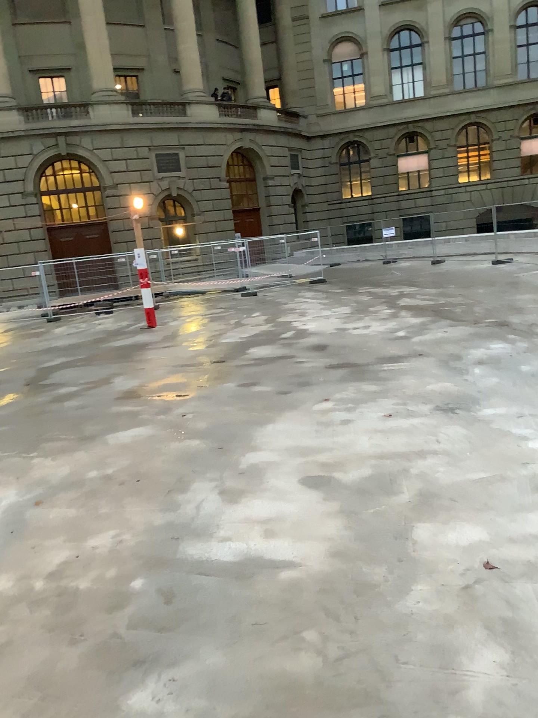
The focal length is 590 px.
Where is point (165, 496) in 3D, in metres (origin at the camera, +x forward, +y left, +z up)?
(4.39, 0.76, -1.07)

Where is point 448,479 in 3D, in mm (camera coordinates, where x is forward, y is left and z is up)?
(4074, -1238, -880)

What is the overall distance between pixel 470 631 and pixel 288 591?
92cm

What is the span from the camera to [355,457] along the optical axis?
15.2 ft

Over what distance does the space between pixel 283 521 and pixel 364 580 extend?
0.82m

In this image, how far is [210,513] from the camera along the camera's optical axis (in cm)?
406

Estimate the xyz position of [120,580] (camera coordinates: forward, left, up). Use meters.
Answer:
(3.41, 0.85, -1.32)

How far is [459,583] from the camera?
9.82 feet

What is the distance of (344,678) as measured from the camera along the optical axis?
2.50 meters

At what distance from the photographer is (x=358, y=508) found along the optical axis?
3.87m

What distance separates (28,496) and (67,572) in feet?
4.22

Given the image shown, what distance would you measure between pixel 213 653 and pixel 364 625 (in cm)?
72

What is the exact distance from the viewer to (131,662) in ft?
9.06

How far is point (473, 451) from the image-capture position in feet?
14.6

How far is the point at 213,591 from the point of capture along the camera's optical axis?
10.5 ft

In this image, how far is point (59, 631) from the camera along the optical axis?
3.04 meters
